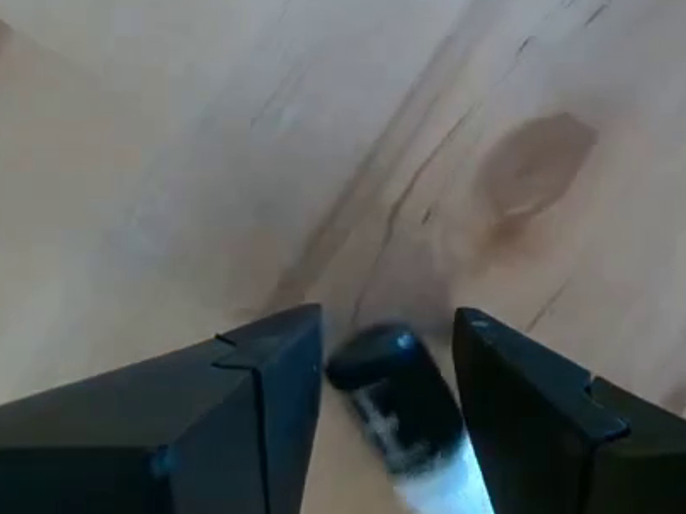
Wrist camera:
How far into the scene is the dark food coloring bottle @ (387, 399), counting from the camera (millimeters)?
107
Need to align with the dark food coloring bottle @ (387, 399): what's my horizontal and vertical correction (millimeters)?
2 to the left and 12 down
